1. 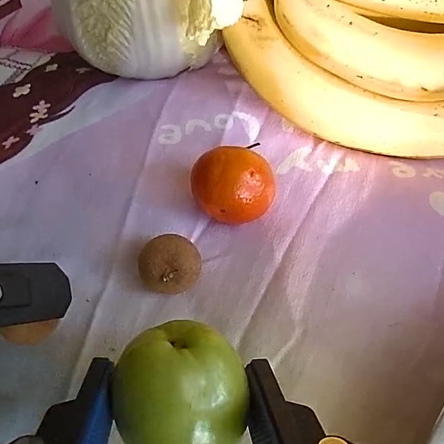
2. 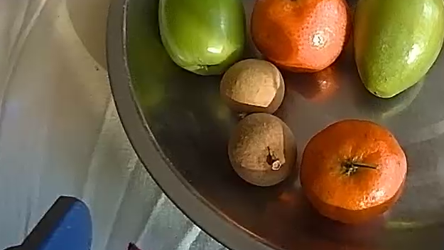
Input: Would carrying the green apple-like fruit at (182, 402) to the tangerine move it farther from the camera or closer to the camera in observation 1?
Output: farther
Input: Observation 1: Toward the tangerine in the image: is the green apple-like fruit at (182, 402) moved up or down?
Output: up
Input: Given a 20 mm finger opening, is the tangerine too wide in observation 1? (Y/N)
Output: Y
